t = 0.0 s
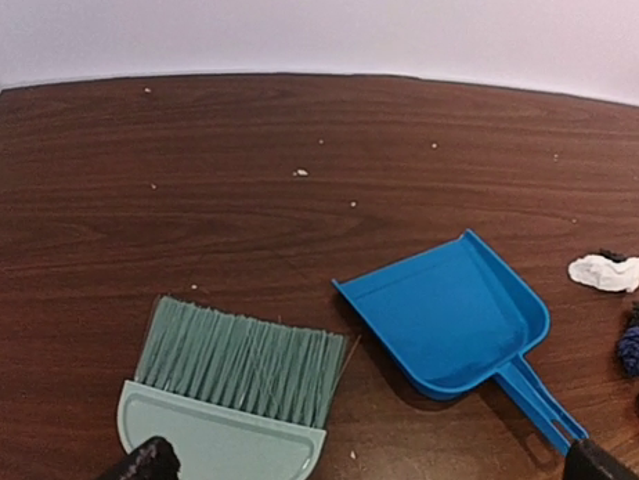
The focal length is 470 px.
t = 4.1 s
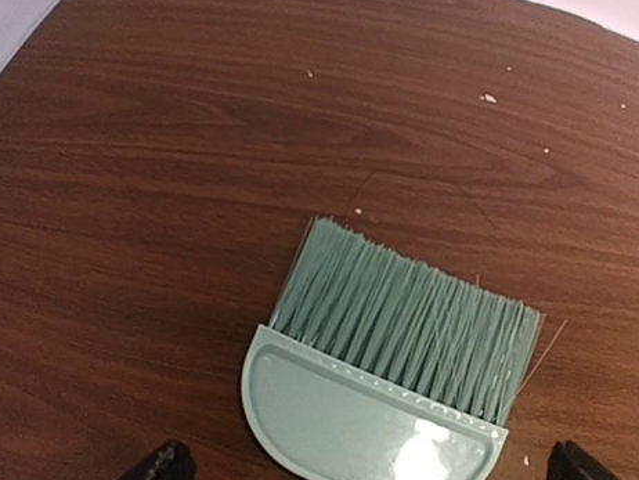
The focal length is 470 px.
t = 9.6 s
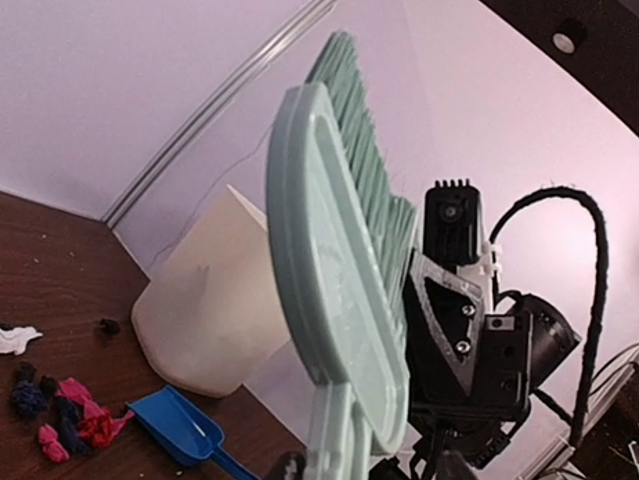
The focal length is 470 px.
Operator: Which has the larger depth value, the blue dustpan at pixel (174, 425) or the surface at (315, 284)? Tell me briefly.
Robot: The blue dustpan at pixel (174, 425), it's more distant.
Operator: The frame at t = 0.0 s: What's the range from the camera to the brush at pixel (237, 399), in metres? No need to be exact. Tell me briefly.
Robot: Maybe 0.26 m.
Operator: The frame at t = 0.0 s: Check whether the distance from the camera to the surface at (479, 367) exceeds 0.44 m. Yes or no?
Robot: No
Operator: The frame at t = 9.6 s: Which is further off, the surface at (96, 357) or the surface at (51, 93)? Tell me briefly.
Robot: The surface at (51, 93), it's more distant.
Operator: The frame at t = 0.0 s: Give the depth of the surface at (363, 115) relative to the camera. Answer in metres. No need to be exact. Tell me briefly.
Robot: About 0.46 m from the camera.
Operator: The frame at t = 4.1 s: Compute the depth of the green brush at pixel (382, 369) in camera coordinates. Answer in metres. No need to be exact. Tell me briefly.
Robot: 0.20 m or so.
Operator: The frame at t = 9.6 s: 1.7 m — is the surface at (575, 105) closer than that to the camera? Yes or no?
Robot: Yes
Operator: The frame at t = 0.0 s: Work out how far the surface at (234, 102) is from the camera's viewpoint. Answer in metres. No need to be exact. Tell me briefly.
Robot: 0.46 m from the camera.
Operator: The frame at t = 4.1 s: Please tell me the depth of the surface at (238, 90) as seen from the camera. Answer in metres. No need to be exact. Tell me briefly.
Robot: Somewhere near 0.28 m.
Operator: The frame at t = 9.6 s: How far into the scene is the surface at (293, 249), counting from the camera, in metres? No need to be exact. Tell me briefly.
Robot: It's about 0.09 m away.
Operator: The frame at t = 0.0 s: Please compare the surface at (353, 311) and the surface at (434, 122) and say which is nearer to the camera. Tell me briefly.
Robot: The surface at (353, 311), I think.
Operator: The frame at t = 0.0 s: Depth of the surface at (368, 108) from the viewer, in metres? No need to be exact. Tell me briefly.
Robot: About 0.47 m.
